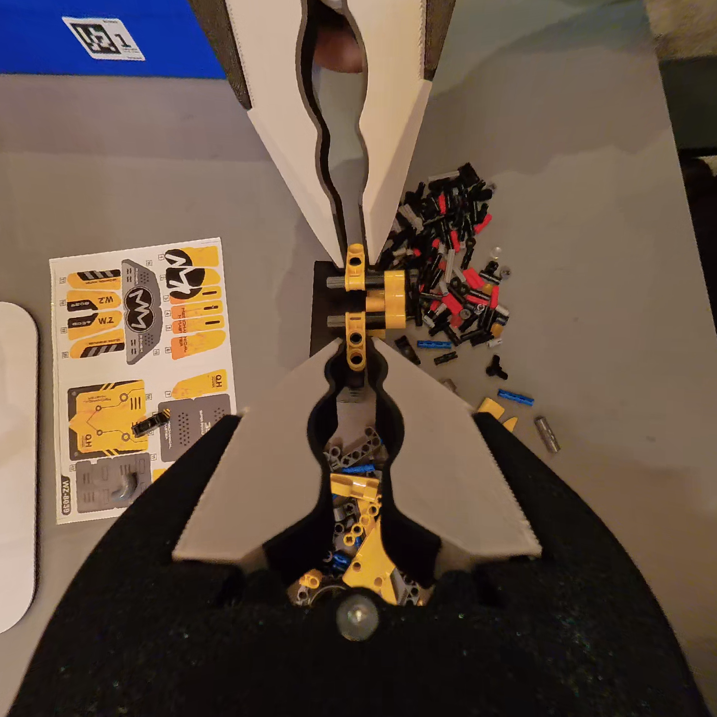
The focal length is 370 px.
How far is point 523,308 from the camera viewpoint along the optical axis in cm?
27.2

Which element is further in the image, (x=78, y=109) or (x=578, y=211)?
(x=78, y=109)

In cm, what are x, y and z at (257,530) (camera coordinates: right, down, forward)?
(-1.8, 3.2, 6.6)

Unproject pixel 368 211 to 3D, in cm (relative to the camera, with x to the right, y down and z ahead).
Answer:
(0.4, -5.5, 14.7)

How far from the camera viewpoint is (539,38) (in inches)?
12.30

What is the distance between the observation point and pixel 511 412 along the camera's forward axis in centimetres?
25.8

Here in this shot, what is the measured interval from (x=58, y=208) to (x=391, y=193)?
0.287 metres

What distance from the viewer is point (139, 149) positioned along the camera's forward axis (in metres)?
0.302

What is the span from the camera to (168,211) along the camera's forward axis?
0.957 feet

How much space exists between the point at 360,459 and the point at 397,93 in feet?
0.635

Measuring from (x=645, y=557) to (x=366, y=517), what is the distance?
188 millimetres

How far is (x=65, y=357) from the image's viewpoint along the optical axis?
27.2 centimetres

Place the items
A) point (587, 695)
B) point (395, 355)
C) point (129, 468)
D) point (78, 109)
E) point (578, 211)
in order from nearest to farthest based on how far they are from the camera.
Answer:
point (587, 695), point (395, 355), point (129, 468), point (578, 211), point (78, 109)

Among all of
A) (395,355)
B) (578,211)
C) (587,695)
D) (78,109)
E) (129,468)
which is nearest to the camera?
(587,695)

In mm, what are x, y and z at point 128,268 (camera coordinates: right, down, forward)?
(-171, -65, 284)

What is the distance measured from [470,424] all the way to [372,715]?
0.205 feet

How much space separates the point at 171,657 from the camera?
46 millimetres

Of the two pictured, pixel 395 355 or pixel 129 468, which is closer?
pixel 395 355

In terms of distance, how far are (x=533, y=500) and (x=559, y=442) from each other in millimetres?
212

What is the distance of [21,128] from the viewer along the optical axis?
307 mm

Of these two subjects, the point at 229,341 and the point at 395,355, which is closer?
the point at 395,355

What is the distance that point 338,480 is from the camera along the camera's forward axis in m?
0.242

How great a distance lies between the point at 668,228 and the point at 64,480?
0.470m
